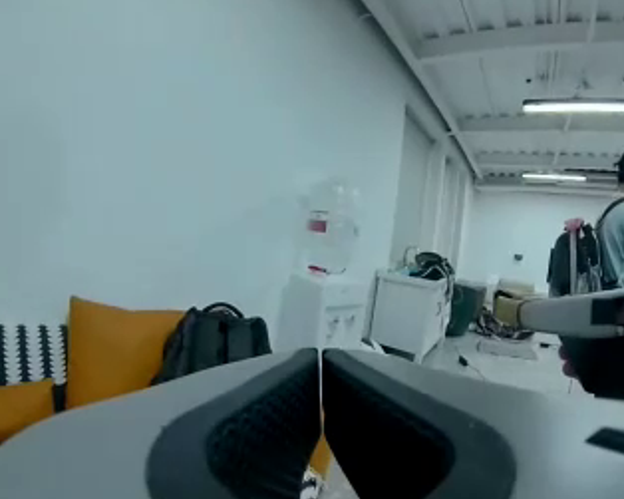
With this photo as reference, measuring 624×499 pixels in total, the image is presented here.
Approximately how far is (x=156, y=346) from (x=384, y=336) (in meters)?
1.97

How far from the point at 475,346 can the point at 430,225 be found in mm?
1522

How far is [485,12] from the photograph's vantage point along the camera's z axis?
152.6cm

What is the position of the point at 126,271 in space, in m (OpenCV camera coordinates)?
(-0.580, 0.082, 0.872)

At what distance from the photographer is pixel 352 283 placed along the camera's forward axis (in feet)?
4.77

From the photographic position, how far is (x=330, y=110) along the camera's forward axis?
1570mm

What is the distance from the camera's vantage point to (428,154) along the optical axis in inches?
135.22

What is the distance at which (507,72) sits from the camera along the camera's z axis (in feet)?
7.07

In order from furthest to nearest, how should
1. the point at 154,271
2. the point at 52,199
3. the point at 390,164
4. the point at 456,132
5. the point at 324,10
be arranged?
the point at 456,132 → the point at 390,164 → the point at 324,10 → the point at 154,271 → the point at 52,199

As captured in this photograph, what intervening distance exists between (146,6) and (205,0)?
25.4 centimetres

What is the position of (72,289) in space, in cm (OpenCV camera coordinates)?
(-68.0, 13.3, 74.3)

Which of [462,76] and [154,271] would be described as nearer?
[154,271]

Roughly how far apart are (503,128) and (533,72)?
3.528 feet

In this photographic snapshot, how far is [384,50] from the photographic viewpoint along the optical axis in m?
1.95

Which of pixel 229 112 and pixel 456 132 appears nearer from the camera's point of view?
pixel 229 112

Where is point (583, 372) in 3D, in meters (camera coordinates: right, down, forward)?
(0.200, 0.101, 0.174)

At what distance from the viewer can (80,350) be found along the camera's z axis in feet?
2.25

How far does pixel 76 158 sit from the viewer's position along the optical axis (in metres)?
0.69

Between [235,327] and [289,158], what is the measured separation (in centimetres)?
84.1

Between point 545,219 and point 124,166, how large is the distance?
552.2 cm

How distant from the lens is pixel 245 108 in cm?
112.6

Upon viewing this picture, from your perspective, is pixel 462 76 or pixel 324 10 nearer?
pixel 324 10

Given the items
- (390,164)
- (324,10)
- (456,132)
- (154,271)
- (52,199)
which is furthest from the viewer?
(456,132)
